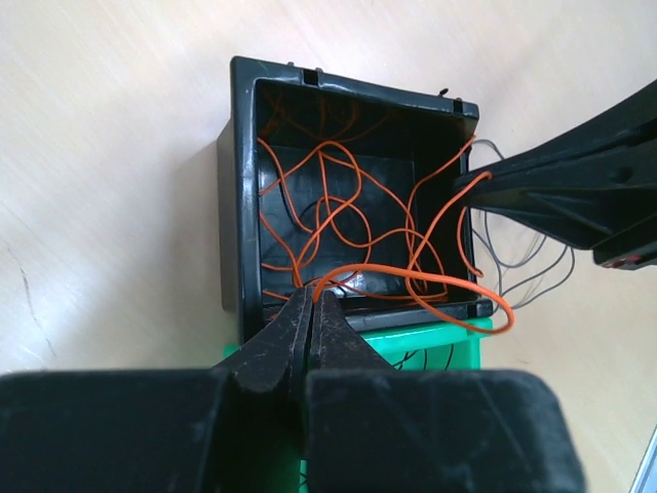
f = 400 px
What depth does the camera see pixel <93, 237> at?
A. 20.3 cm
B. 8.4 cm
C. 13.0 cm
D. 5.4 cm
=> A
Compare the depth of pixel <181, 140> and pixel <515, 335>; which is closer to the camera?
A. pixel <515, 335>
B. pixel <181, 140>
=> B
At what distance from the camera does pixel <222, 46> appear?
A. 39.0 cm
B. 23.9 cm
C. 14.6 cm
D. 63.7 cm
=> B
